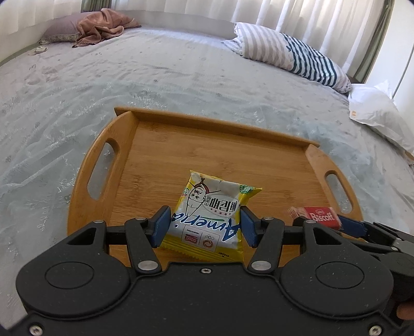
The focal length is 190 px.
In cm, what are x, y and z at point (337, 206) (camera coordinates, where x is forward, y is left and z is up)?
(24.1, -20.1, -6.7)

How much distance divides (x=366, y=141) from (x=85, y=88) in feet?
2.938

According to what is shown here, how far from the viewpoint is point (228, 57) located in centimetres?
78.2

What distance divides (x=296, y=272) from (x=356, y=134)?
753 mm

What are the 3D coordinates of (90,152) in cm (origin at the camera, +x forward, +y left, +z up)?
(17.5, 12.0, 1.1)

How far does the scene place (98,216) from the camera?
154 millimetres

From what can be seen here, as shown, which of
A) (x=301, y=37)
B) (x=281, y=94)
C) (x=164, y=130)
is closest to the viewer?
(x=164, y=130)

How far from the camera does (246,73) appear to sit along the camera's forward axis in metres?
0.645

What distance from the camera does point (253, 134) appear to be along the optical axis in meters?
0.314

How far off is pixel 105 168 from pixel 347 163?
16.95 inches

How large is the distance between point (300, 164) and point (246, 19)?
135.9 centimetres

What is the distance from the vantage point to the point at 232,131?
306mm

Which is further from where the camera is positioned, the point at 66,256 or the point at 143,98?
the point at 143,98

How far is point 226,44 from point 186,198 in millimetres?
1158

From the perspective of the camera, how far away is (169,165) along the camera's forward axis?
233 millimetres

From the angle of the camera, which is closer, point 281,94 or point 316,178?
point 316,178

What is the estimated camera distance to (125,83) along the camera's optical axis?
367mm

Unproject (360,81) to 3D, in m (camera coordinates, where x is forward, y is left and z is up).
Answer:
(1.239, -1.432, 0.760)

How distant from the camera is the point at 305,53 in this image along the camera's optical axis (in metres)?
0.981

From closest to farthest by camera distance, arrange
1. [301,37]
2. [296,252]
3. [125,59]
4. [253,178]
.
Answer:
[296,252] < [253,178] < [125,59] < [301,37]

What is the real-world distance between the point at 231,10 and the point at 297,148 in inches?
52.72

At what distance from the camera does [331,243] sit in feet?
0.236

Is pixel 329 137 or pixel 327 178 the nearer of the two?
pixel 327 178
